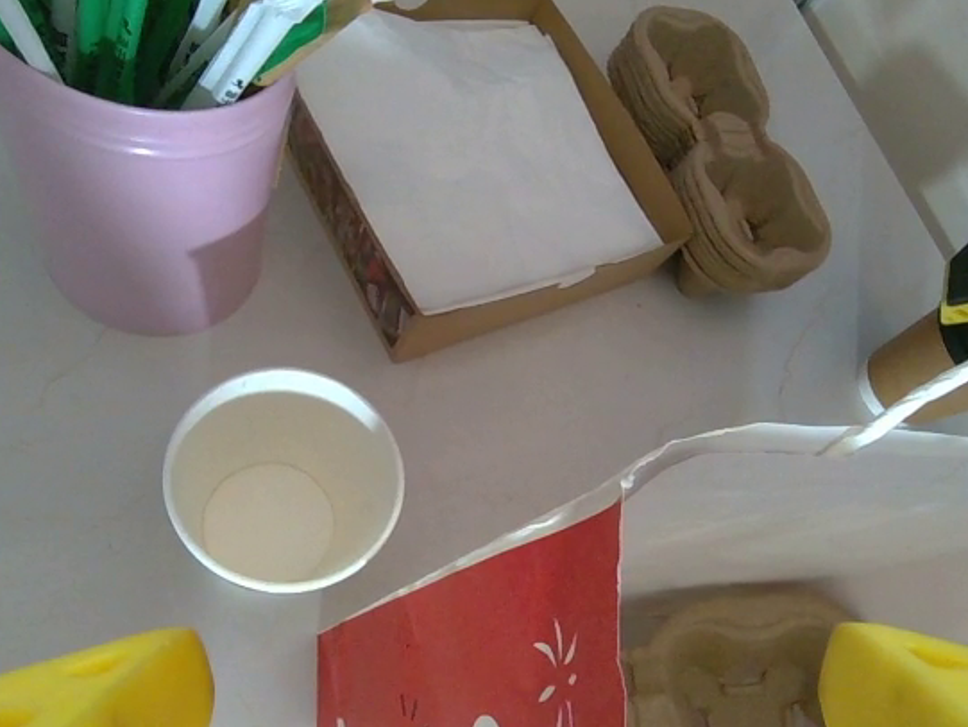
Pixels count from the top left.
Scanning this image left to right, as in English, would you reach the open paper cup at (283, 478) after or before the centre?
(A) after
(B) before

B

Should someone push the pink cup at (154, 205) leftward, as the camera sees it, to bring it within the gripper's reach?
(A) no
(B) yes

A

